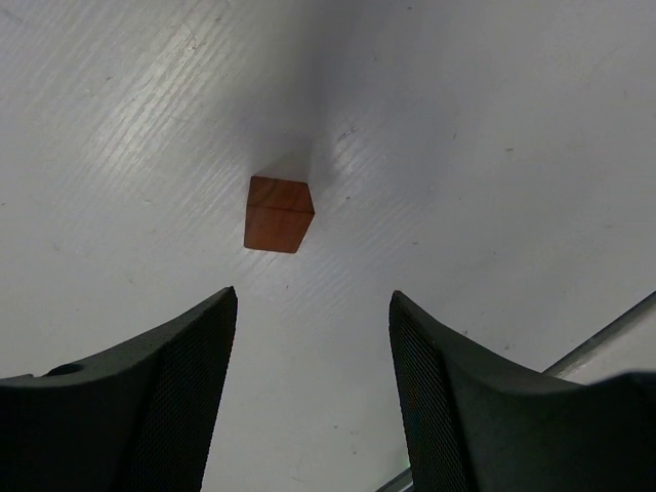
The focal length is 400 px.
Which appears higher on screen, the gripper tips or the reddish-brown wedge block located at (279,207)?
The reddish-brown wedge block located at (279,207).
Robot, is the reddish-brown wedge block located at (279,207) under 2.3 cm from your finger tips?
No.
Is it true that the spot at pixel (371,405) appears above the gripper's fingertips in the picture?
No.
